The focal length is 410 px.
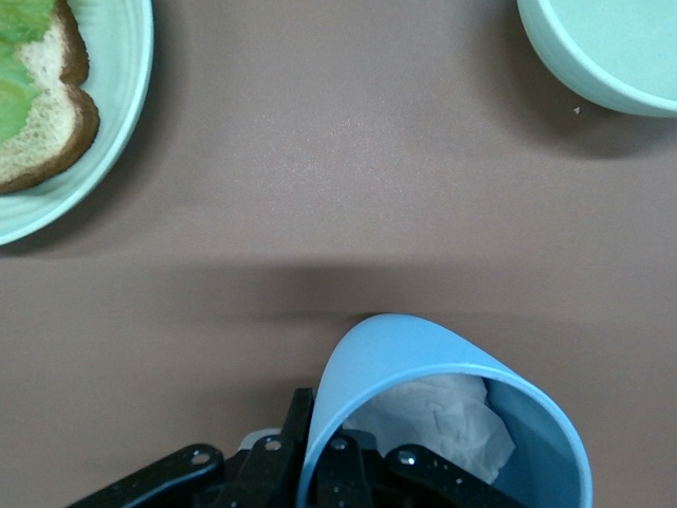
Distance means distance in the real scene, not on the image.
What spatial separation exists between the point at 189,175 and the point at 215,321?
7.4cm

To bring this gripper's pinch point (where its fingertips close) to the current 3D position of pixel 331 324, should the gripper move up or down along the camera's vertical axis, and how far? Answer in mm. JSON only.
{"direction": "up", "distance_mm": 29}

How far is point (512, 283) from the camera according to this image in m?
0.21

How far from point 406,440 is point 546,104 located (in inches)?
6.60

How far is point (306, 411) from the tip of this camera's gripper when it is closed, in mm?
25

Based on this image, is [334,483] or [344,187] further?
[344,187]

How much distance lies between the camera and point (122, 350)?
0.688 feet

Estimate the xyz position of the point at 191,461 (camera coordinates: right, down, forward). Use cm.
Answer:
(-3.9, 5.4, 10.7)

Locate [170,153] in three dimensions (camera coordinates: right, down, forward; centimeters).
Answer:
(-8.4, -5.1, 20.1)

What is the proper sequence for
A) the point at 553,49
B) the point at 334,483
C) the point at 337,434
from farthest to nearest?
the point at 553,49 > the point at 337,434 > the point at 334,483

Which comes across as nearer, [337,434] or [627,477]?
[337,434]

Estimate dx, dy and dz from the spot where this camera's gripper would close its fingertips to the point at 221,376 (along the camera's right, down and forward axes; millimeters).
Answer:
(-52, -2, 46)

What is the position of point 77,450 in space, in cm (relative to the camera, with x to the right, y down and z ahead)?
(-14.0, 10.1, 21.5)

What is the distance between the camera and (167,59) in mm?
197

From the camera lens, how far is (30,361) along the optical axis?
211mm

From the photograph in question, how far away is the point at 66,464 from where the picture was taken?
0.707 ft

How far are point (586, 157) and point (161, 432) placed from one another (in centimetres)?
25.7

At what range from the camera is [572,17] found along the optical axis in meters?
0.18

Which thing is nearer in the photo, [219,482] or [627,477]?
[219,482]

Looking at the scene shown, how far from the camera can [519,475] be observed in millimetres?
141

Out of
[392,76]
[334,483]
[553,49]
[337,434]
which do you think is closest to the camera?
[334,483]

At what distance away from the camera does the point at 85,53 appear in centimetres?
18.9

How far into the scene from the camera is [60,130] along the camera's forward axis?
0.595 feet

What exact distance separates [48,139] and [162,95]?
0.05m

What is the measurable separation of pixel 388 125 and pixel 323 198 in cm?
4.8

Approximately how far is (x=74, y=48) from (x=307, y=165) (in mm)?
115

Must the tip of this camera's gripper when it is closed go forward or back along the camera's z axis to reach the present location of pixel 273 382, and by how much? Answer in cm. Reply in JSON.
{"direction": "forward", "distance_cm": 4.6}
